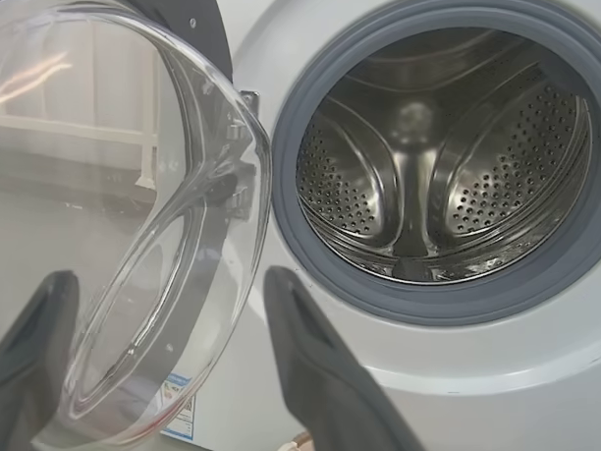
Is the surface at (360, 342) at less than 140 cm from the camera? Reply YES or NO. YES
